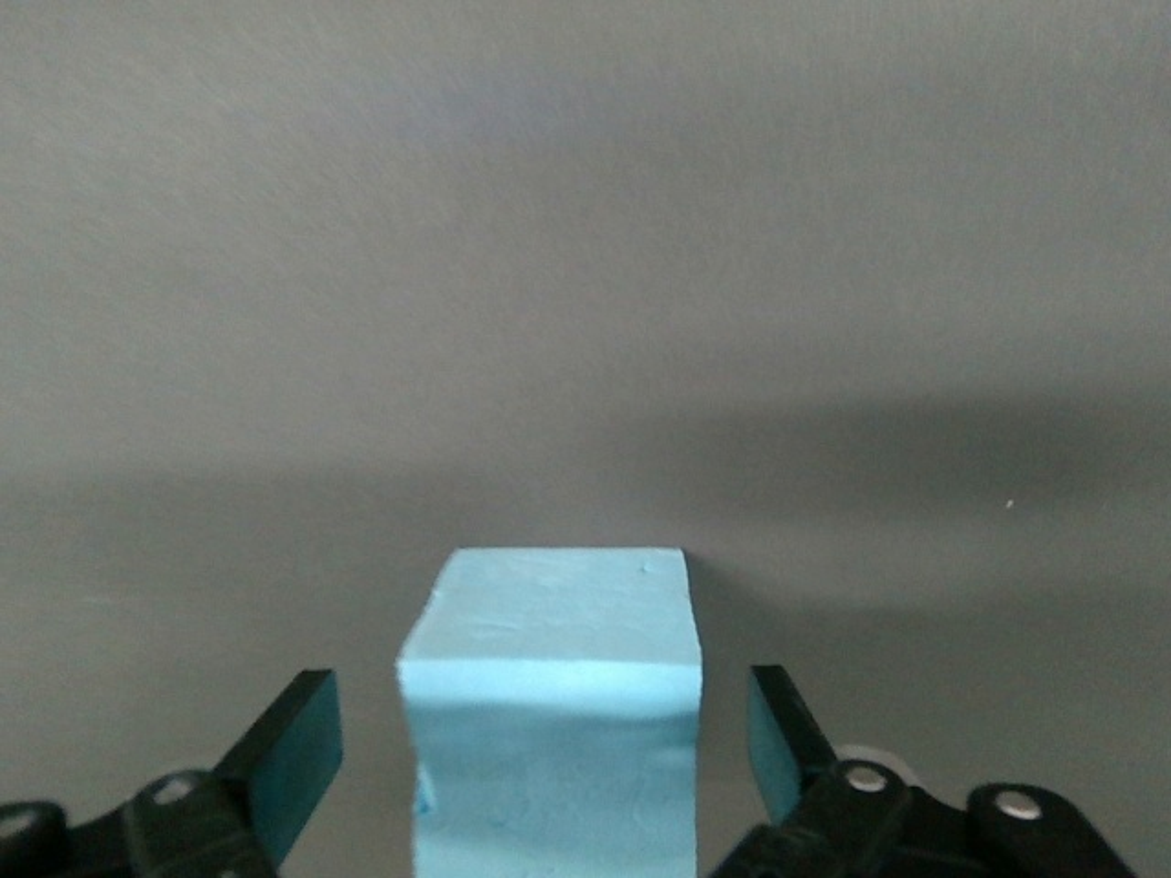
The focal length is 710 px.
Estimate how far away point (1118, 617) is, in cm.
19.3
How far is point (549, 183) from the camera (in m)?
0.17
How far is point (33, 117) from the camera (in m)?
0.17
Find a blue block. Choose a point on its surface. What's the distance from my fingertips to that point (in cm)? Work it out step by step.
Where the fingertips would meet: at (546, 714), depth: about 16.4 cm
Blue block: at (551, 677), depth: about 13.9 cm
Ahead = object depth - fingertip depth = 13.9 - 16.4 = -2.5 cm
Right of the fingertips: about 0.3 cm
Down from the fingertips: about -1.7 cm
Distance = sqrt(ahead^2 + right^2 + down^2) = sqrt((-2.5)^2 + 0.3^2 + (-1.7)^2) = 3.0 cm
